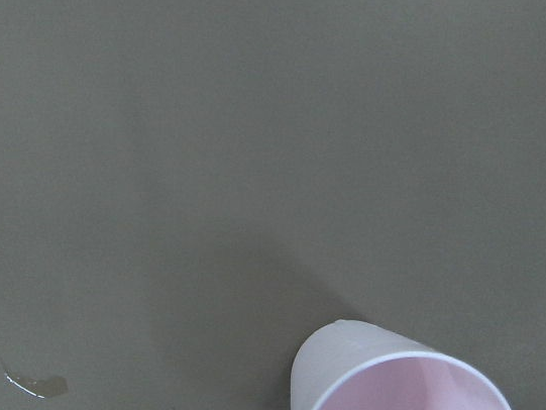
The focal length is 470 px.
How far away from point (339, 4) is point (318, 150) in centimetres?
7.2

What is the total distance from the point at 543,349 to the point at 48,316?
0.822 feet

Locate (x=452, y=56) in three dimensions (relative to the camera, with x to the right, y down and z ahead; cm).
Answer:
(9.0, -7.5, 23.9)

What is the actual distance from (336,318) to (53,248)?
142 mm

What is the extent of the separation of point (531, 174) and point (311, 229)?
0.117 m

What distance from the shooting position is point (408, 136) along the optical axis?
0.780ft

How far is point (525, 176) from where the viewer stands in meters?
0.243

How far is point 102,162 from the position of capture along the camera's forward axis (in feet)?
0.738

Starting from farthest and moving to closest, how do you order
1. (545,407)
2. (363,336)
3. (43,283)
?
(545,407) > (43,283) > (363,336)

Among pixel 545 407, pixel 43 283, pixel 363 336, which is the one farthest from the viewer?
pixel 545 407

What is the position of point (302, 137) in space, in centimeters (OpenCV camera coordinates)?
(1.4, -3.3, 23.3)

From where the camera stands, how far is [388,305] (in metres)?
0.237

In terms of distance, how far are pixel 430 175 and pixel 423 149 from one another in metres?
0.013

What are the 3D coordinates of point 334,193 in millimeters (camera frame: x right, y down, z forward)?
(31, -6, 235)

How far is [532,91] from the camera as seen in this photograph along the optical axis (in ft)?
0.797

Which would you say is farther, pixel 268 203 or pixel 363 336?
pixel 268 203

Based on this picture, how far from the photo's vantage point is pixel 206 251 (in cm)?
22.9

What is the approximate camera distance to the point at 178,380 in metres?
0.228

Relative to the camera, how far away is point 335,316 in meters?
0.235

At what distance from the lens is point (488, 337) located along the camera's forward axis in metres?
0.242

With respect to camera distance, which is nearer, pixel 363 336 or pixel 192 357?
pixel 363 336

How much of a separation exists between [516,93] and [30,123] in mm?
240
